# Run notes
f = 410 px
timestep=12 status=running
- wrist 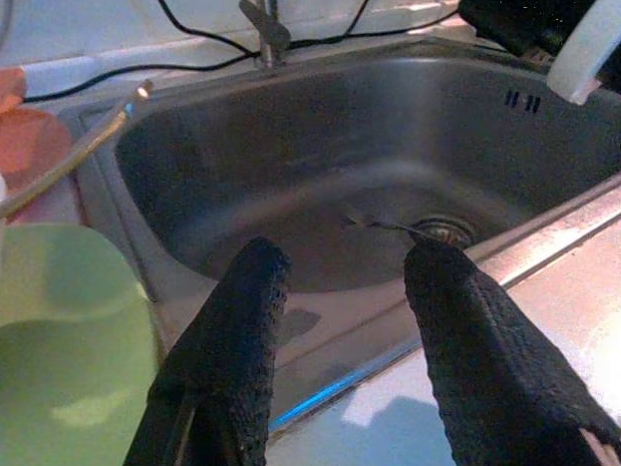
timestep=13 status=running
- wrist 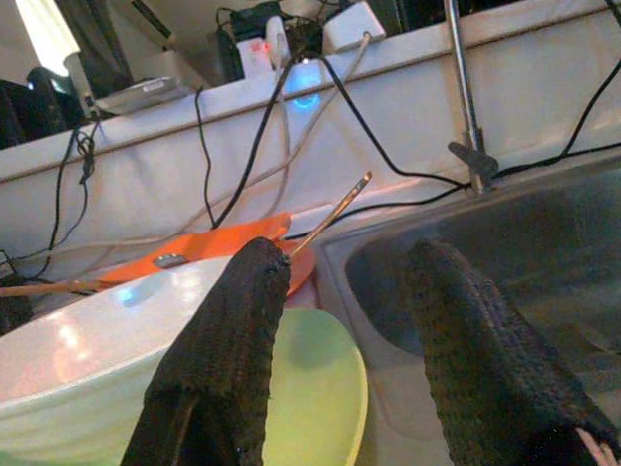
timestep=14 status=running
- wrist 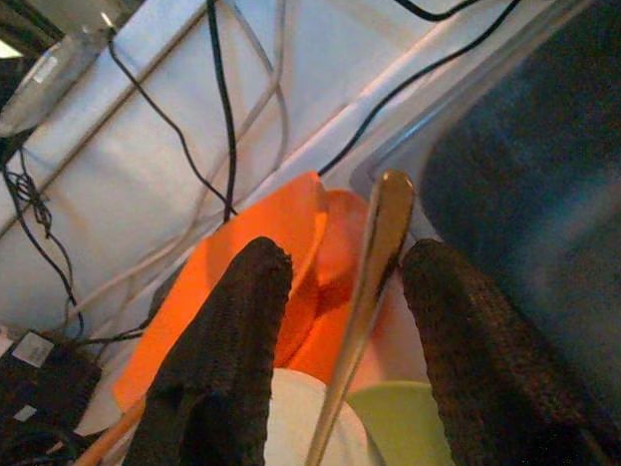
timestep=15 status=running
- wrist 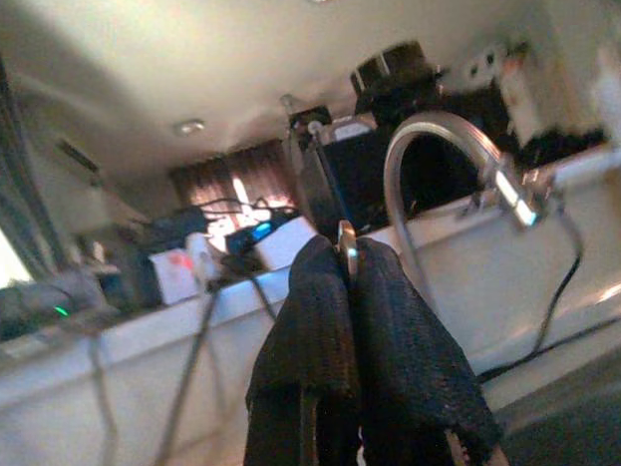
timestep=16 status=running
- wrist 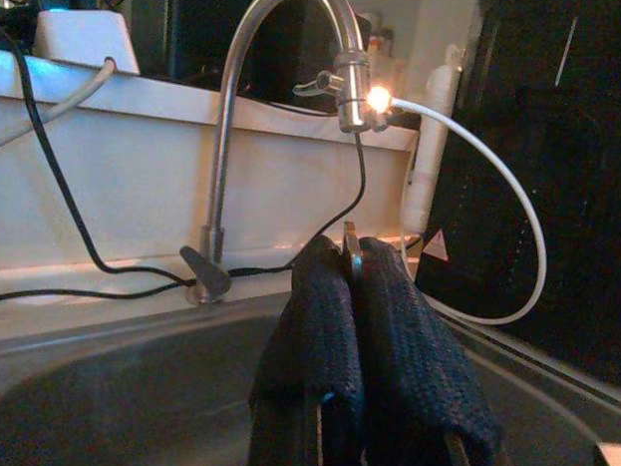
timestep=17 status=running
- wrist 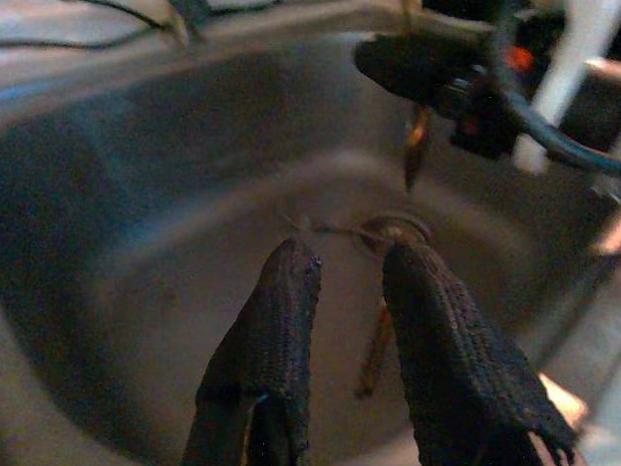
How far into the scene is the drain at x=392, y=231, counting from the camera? 50.1 cm
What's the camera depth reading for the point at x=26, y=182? 28.9 cm
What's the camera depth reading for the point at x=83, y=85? 33.3 cm
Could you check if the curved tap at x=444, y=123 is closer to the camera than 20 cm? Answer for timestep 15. no
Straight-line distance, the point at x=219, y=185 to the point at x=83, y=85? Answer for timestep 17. 17.2 cm
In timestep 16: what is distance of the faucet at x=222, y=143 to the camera 42.0 cm
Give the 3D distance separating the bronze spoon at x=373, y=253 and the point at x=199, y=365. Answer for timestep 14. 5.3 cm
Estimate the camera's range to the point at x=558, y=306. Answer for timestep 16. 46.3 cm
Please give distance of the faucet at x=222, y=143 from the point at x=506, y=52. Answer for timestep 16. 37.7 cm
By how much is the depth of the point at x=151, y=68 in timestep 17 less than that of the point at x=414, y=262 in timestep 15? 9.2 cm
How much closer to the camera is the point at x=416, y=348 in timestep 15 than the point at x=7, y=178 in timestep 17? 21.1 cm
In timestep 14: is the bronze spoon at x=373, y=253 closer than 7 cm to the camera no
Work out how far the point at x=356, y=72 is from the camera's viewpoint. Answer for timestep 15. 74.5 cm
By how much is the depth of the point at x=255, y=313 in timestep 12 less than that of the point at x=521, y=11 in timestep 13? 46.5 cm
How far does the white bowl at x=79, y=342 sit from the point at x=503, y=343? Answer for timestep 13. 24.6 cm
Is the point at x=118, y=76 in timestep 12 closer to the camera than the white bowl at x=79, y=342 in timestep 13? no
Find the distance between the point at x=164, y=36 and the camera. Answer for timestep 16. 48.1 cm
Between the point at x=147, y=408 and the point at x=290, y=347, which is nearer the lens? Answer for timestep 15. the point at x=290, y=347
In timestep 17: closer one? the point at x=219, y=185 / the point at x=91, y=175 the point at x=91, y=175
